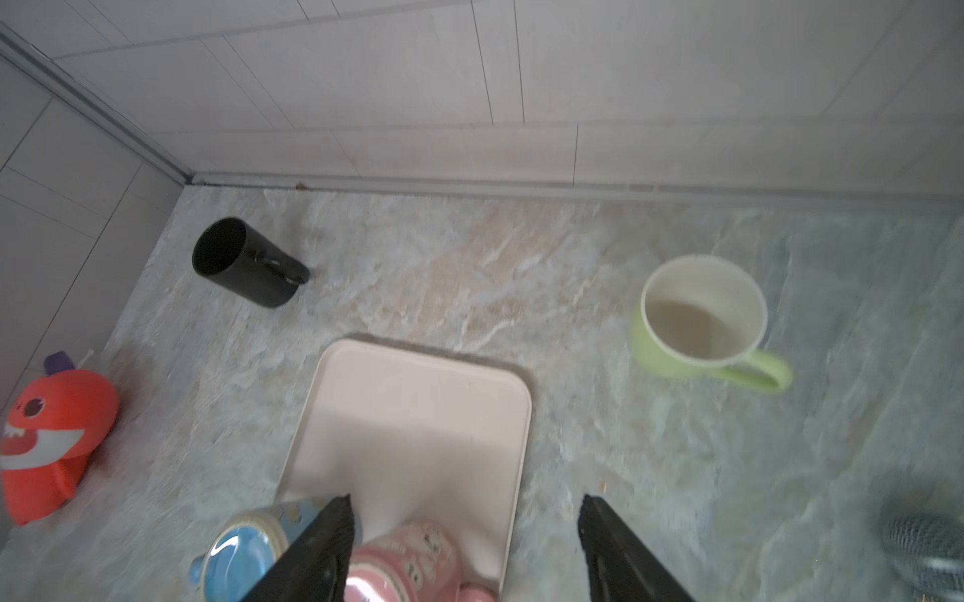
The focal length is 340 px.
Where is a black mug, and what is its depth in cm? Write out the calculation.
Position in the image: (259, 274)
Endpoints: (230, 290), (267, 240)
Apparent span = sqrt((267 - 230)^2 + (290 - 240)^2) = 62 px
True span ≈ 7.6 cm
Depth = focal length * true span / apparent span = 340 * 7.6 / 62 = 41.7 cm
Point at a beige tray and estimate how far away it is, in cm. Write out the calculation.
Position in the image: (413, 427)
Endpoints: (302, 415), (518, 487)
Apparent span = sqrt((518 - 302)^2 + (487 - 415)^2) = 228 px
True span ≈ 27.6 cm
Depth = focal length * true span / apparent span = 340 * 27.6 / 228 = 41.2 cm
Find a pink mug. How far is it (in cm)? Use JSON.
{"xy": [406, 567], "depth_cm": 25.5}
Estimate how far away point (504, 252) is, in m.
0.44
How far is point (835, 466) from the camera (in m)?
0.29
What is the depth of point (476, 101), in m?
0.37
